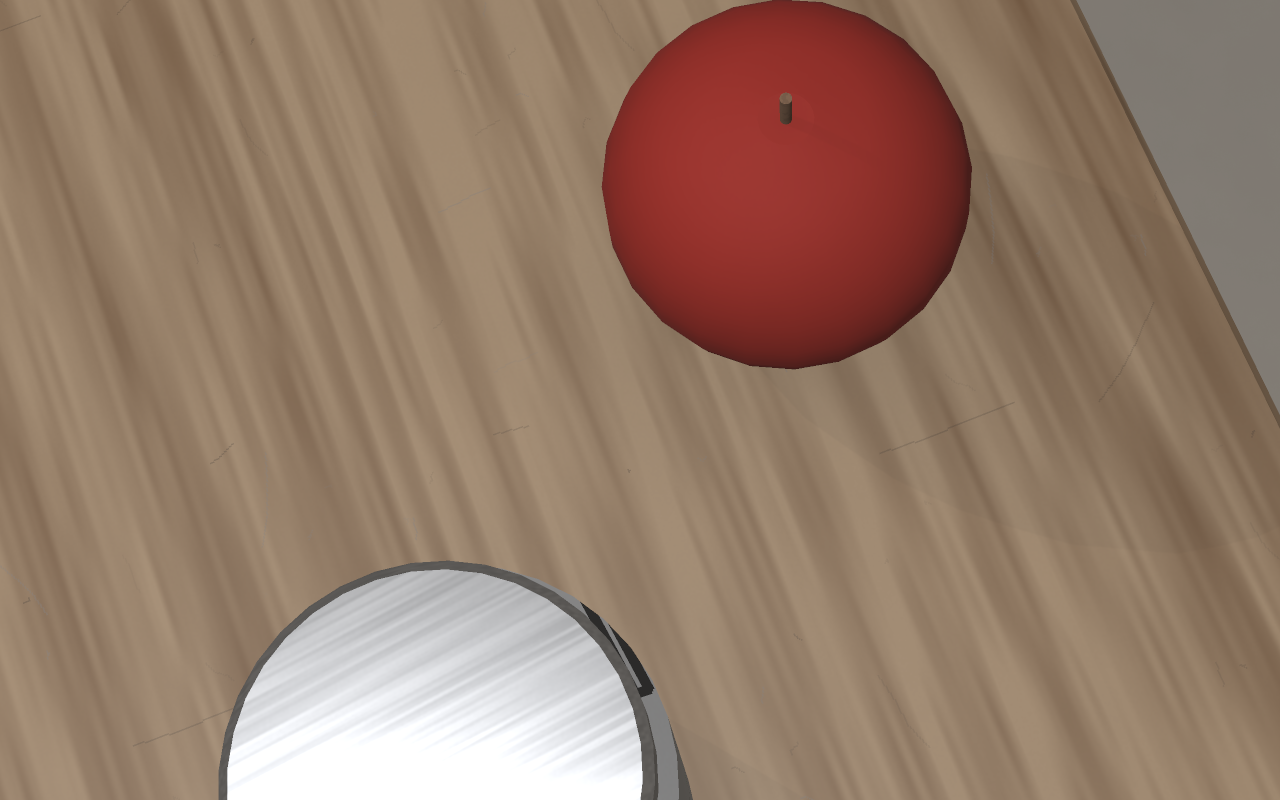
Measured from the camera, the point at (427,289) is 0.550 metres away.
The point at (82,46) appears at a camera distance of 0.573 metres.
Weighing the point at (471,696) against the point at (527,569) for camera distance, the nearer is the point at (471,696).
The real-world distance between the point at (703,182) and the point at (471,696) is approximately 0.128 metres.
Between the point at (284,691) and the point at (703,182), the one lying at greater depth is the point at (703,182).
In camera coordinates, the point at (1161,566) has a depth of 0.521 metres.
